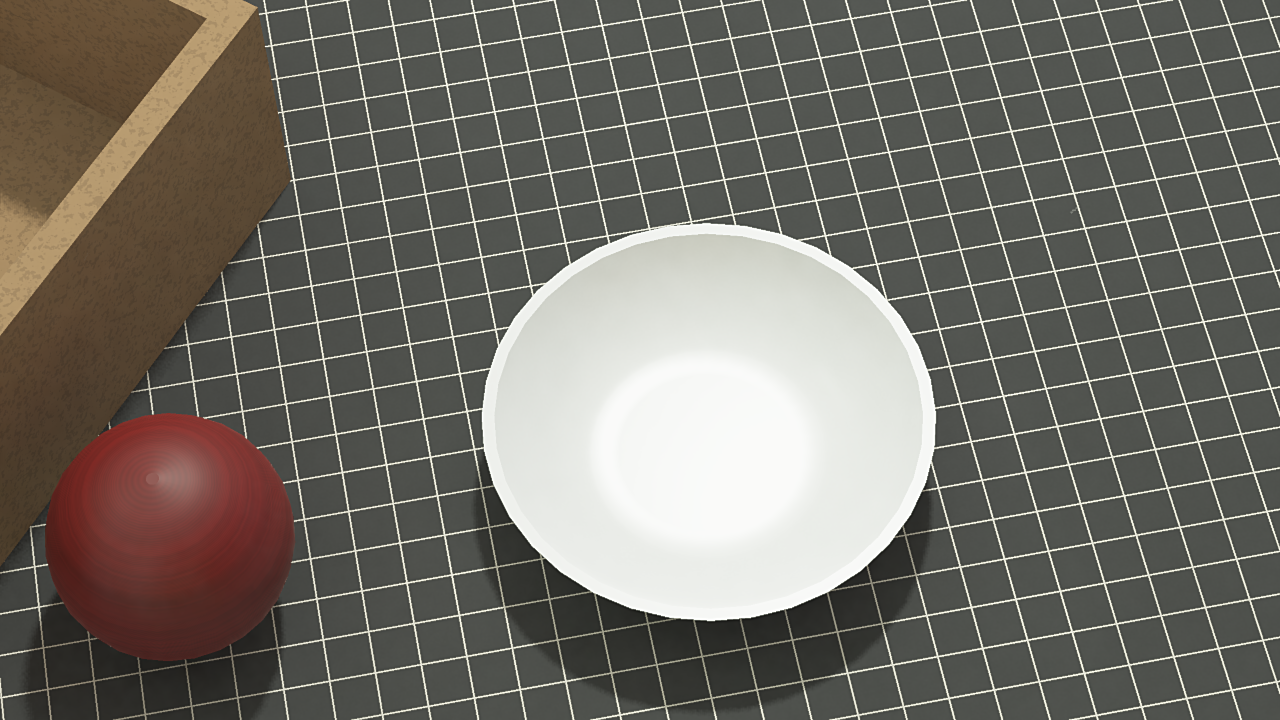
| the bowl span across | 10.9 centimetres |
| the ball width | 5.6 centimetres |
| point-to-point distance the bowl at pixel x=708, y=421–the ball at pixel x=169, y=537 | 14.4 centimetres |
